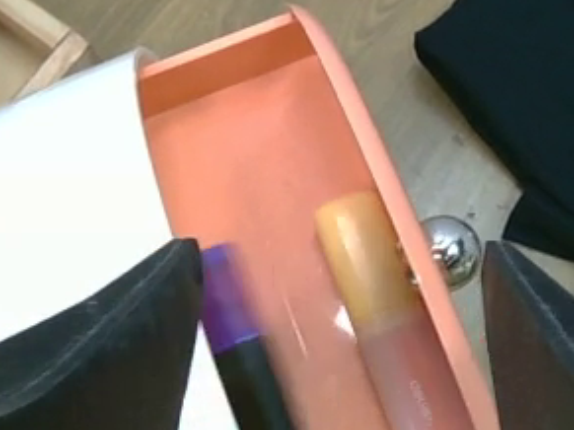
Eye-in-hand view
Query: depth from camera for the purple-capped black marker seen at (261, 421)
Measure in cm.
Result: 23.2 centimeters or so.
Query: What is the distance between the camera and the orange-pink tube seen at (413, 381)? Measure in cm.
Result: The camera is 22.7 centimeters from the orange-pink tube seen at (413, 381).
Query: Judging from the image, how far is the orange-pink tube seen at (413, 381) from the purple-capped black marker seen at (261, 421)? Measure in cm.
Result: Just about 4.6 centimeters.
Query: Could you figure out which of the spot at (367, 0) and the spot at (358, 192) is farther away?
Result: The spot at (367, 0) is deeper.
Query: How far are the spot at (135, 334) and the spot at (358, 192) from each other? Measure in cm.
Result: It comes to 15.0 centimeters.
